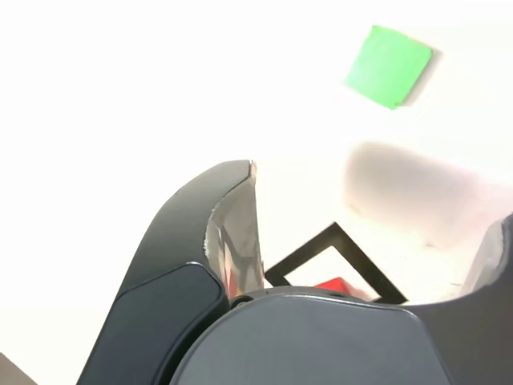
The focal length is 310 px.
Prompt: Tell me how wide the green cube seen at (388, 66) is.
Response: 39 millimeters

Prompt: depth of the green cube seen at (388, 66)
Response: 197 millimeters

